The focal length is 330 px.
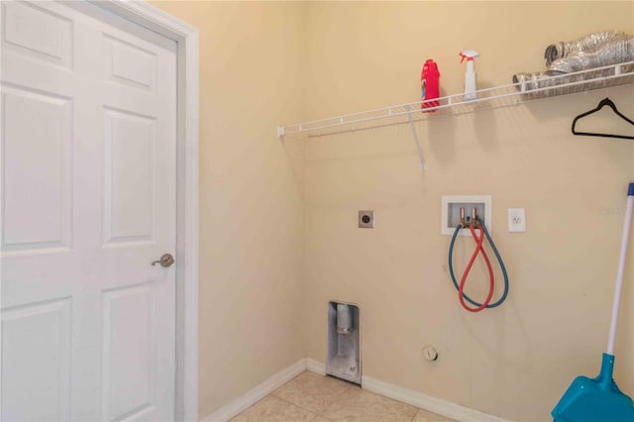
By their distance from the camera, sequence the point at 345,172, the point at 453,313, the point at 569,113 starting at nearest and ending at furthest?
the point at 569,113 → the point at 453,313 → the point at 345,172

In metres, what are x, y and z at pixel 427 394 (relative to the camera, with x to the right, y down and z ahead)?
(0.66, 1.10, 1.97)

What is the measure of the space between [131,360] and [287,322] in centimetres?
103

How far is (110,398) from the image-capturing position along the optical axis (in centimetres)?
148

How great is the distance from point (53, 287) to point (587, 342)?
236cm

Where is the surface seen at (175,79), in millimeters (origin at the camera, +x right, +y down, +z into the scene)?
(-733, -682, 1715)

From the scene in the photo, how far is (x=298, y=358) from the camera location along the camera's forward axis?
242 centimetres

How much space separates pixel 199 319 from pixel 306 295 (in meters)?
0.90

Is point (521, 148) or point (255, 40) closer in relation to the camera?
point (521, 148)

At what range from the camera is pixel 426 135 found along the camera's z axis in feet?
6.49

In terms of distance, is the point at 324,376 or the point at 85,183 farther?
the point at 324,376

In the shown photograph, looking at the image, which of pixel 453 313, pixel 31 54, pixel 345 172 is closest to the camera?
pixel 31 54

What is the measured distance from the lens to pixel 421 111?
182 cm

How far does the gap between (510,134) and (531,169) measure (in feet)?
0.70

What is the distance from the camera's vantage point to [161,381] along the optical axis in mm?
1680

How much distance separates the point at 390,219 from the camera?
210cm

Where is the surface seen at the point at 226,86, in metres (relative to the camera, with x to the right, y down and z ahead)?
(-0.52, -0.71, 1.89)

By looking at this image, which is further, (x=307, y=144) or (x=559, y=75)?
(x=307, y=144)

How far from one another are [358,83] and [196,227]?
4.61 feet

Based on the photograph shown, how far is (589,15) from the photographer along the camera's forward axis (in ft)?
5.10

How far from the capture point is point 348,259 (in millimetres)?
2281

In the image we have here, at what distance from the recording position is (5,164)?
119 cm

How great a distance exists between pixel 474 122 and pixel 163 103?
1656 millimetres
